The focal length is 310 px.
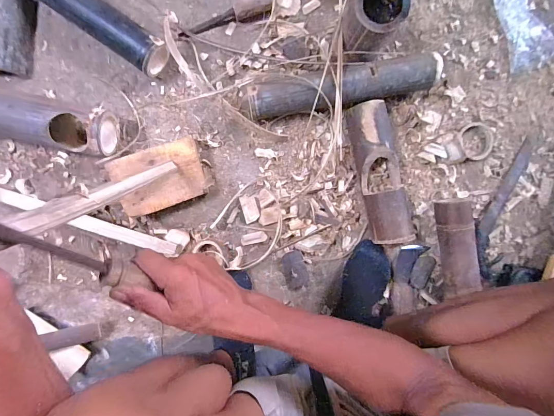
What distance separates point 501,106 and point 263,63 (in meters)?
0.51

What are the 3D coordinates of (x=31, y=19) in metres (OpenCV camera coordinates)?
(-0.481, -0.368, 0.604)

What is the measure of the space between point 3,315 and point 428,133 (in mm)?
718

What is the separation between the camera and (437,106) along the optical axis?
2.211 ft

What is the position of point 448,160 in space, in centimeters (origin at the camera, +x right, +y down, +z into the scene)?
(35.3, -9.7, 66.9)

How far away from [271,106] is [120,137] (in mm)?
305

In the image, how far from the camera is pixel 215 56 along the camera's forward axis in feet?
2.10

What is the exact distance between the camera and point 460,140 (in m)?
0.67

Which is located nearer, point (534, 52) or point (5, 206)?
point (5, 206)

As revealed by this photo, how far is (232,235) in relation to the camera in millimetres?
655

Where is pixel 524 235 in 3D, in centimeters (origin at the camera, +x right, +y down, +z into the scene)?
(52.1, 5.8, 68.5)

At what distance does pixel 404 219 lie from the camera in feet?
2.02

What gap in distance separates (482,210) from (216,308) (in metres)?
0.62

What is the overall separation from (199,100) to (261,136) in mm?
146

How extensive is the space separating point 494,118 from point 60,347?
978 millimetres

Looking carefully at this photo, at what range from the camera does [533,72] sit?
0.69 meters

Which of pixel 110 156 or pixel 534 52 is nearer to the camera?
pixel 110 156

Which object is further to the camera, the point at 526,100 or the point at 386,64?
the point at 526,100

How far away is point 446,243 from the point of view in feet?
2.10

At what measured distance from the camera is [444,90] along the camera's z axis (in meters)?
0.68

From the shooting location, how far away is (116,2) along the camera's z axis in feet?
2.09
